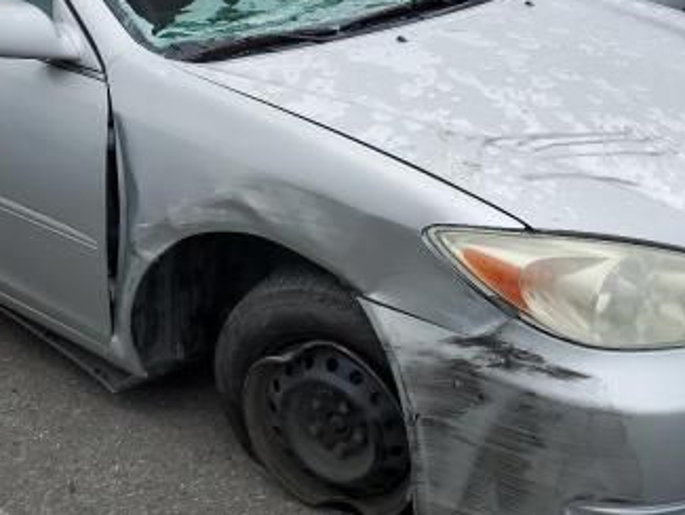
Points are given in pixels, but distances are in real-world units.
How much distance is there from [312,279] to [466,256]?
450 millimetres

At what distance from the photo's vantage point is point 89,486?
2815mm

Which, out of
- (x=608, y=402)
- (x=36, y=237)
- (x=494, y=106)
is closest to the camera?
(x=608, y=402)

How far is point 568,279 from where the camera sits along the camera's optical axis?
2087mm

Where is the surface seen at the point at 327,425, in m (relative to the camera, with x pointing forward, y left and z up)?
(2.52, 0.03, -0.38)

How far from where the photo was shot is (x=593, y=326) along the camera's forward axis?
6.83 ft

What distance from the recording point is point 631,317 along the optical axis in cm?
209

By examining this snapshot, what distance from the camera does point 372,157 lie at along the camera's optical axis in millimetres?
2244

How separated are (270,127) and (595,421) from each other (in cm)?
90

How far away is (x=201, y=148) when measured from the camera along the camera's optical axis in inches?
97.5

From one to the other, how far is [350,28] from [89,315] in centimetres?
101

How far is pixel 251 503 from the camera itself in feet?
9.02

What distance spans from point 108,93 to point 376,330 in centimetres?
91

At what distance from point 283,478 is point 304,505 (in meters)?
0.08

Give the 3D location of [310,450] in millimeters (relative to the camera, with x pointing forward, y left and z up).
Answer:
(2602, 75, -446)

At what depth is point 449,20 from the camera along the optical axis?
2994mm

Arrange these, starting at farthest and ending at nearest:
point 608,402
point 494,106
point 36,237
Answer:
point 36,237, point 494,106, point 608,402

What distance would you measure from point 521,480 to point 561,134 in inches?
28.9

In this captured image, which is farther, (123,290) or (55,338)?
(55,338)

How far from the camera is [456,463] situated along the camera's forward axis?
224 centimetres

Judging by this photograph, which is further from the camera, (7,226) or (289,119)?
(7,226)

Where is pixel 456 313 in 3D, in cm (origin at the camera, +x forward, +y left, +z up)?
(214, -22, -11)

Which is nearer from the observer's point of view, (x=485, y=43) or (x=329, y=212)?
(x=329, y=212)
